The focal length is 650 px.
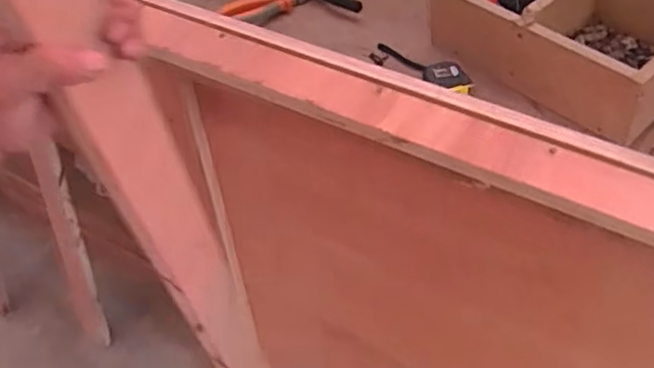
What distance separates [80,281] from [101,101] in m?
1.164

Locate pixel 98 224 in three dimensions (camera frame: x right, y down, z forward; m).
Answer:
(-0.529, 0.088, 1.629)

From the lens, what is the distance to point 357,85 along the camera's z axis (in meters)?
0.703

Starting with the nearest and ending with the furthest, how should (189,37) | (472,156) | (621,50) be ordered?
(472,156) < (189,37) < (621,50)

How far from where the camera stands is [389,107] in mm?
667

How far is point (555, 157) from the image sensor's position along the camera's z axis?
60.1 centimetres

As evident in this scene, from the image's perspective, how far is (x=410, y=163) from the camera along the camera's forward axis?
74.4cm

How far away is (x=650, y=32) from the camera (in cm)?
91.3

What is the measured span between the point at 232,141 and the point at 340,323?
363 millimetres

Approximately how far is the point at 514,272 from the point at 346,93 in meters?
0.290

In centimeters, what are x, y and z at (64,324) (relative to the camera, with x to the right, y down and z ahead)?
(-65.0, 34.4, 177.8)

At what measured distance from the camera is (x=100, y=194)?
60.70 inches

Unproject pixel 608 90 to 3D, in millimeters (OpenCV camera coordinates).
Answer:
(356, -117, 783)

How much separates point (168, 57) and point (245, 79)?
10.1 centimetres

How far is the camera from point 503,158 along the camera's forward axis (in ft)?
2.003

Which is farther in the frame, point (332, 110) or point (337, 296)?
point (337, 296)

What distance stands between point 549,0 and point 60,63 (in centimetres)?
67.4

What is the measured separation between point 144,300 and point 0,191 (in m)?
0.460

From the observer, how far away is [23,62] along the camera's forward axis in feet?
1.227

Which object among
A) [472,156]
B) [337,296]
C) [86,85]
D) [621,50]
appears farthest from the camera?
[337,296]

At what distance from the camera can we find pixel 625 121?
80.2 cm

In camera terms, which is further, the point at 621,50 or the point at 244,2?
the point at 244,2

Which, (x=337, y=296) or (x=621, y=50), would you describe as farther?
(x=337, y=296)
